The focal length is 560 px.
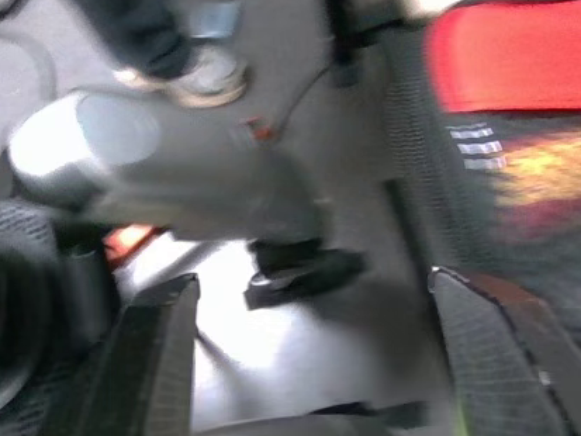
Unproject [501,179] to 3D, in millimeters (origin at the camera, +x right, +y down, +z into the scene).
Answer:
(75, -14, 201)

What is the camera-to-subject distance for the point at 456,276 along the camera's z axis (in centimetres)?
9.6

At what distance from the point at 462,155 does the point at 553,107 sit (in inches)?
1.36

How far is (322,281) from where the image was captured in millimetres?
855

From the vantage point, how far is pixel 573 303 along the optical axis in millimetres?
183

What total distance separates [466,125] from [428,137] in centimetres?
1.5

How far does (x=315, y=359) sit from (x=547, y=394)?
823 mm

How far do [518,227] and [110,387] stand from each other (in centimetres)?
16.4

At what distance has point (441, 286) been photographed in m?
0.107

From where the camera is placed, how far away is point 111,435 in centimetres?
6.1

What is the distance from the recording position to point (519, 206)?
19.7cm

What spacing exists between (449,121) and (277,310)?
70.8 centimetres

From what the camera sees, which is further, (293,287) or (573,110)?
(293,287)

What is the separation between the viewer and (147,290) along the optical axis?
0.087 metres

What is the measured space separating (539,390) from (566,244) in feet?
0.449

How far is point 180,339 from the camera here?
0.081 meters

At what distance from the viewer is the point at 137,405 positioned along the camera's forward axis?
0.064 m

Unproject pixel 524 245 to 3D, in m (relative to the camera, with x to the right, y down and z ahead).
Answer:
(0.080, 0.010, 0.193)

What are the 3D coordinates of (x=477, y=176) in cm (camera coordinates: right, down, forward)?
(6.7, -1.5, 20.4)
